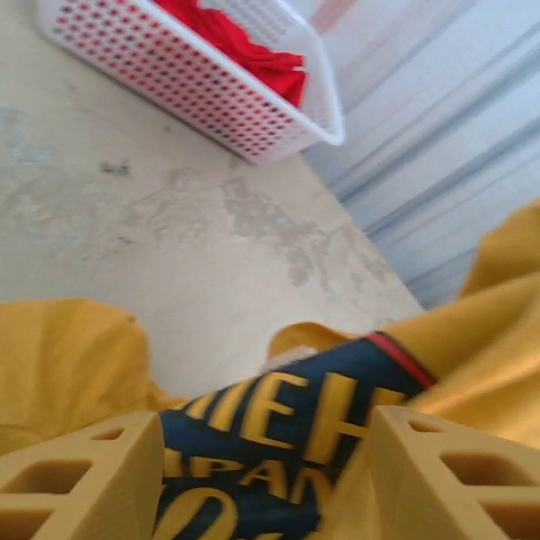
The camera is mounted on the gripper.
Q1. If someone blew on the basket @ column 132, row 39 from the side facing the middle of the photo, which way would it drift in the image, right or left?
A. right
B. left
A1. B

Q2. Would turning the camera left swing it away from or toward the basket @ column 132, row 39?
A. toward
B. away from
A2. A

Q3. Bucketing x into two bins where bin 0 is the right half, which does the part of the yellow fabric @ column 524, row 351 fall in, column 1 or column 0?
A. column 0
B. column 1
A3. A

